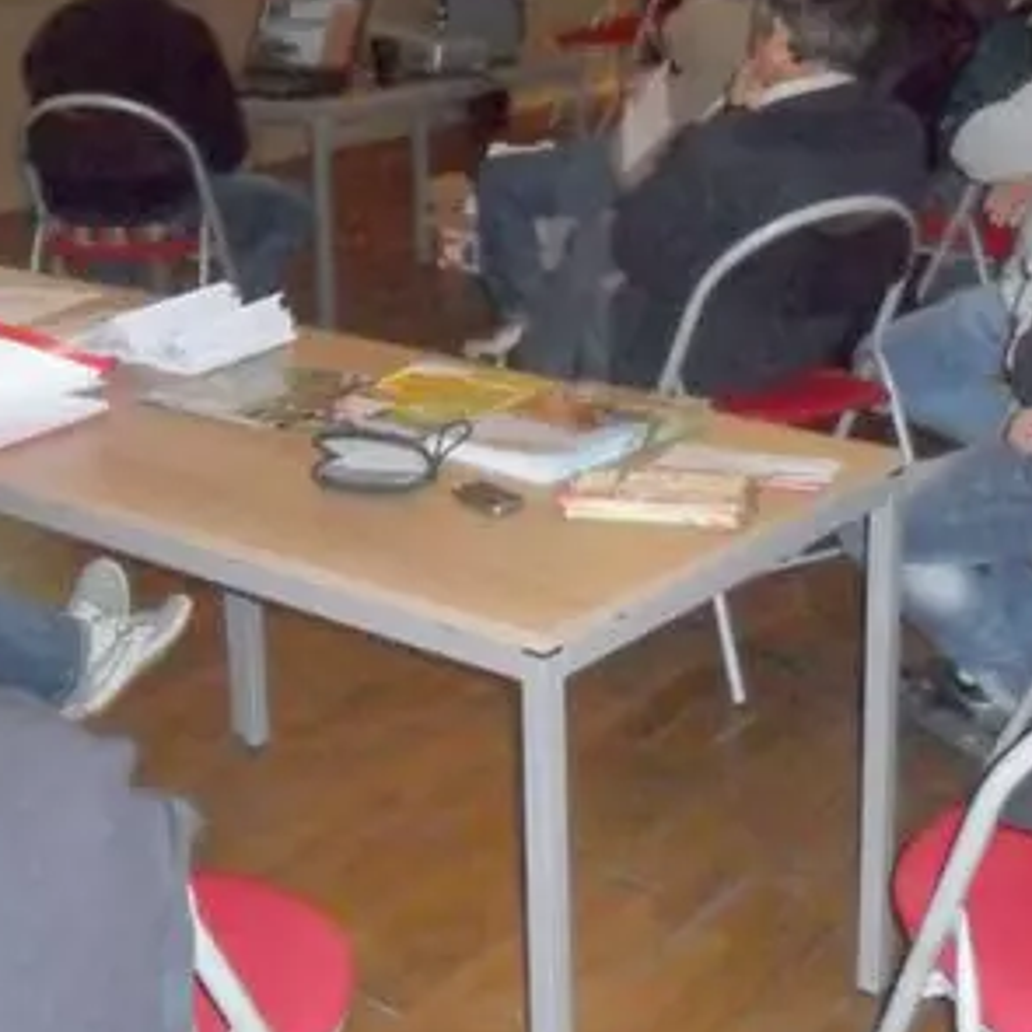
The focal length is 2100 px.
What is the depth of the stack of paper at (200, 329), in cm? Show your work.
Endpoints: (101, 356), (282, 297)
True size ≈ 25.6 cm
Size in the image = √((282 - 101)² + (356 - 297)²) = 190 px
Distance = focal length × true size / size in the image = 2100 × 25.6 / 190 = 282.9 cm
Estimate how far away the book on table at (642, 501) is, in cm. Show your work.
Endpoints: (560, 493), (750, 505)
True size ≈ 19.9 cm
Size in the image = √((750 - 560)² + (505 - 493)²) = 190 px
Distance = focal length × true size / size in the image = 2100 × 19.9 / 190 = 219.9 cm
